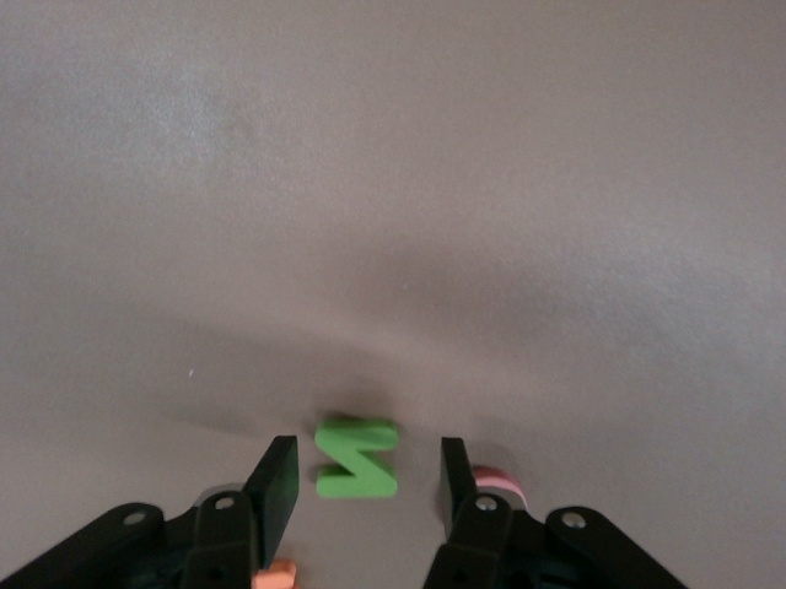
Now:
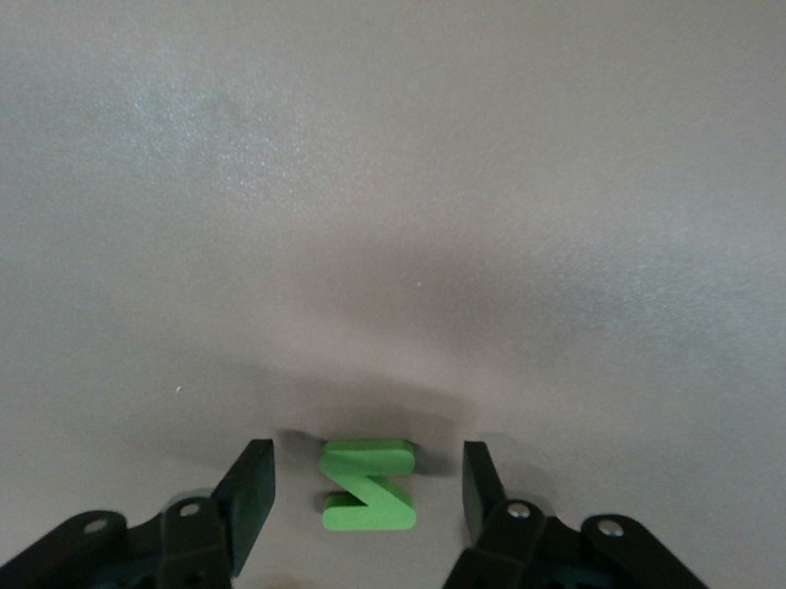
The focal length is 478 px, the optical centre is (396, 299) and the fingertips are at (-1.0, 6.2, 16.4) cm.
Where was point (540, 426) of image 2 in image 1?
[505, 410]
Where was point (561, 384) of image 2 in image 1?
[523, 374]
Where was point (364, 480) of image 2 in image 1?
[354, 454]
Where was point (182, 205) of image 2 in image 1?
[199, 211]
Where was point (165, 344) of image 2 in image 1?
[180, 333]
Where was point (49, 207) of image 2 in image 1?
[79, 210]
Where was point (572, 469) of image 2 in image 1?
[531, 447]
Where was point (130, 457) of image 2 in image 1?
[148, 431]
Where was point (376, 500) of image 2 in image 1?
[363, 471]
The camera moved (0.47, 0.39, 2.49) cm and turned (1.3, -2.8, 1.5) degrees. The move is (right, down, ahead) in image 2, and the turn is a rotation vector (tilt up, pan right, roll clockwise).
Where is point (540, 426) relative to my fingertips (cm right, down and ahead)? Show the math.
In image 1: (505, 410)
Lens distortion: small
With the camera's turn undone = (505, 410) rotated by (-1.3, 2.8, -1.5) degrees = (534, 420)
Shift in x = 534 − 540 = -6 px, too small to triangulate
Depth ≈ 16.3 cm
Right of the camera = (x − centre x) × depth / focal length = (540 − 396) × 16.3 / 478 = 4.9 cm
Down from the camera = (y − centre y) × depth / focal length = (426 − 299) × 16.3 / 478 = 4.3 cm
From the fingertips = (right, down, depth) − fingertips = (4.9, 4.3, 16.3) − (-1.0, 6.2, 16.4) = (5.9, -1.9, -0.1) cm
If I closed now, would that point be between the fingertips? no
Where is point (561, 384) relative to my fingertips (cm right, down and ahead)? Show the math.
In image 1: (523, 374)
Lens distortion: small
With the camera's turn undone = (523, 374) rotated by (-1.3, 2.8, -1.5) degrees = (551, 383)
Shift in x = 551 − 561 = -10 px
Pixels from centre = 551 − 396 = 155 px
Depth = (focal length × move right − pixels from centre × move ahead) / shift = (478 × 0.47 − 155 × 2.49) / (-10) = (224.66 − 385.95) / (-10) = -161.29 / (-10) = 16.1 cm
Right of the camera = (x − centre x) × depth / focal length = (561 − 396) × 16.1 / 478 = 5.6 cm
Down from the camera = (y − centre y) × depth / focal length = (384 − 299) × 16.1 / 478 = 2.9 cm
From the fingertips = (right, down, depth) − fingertips = (5.6, 2.9, 16.1) − (-1.0, 6.2, 16.4) = (6.6, -3.3, -0.3) cm
If I closed now, would that point be between the fingertips? no
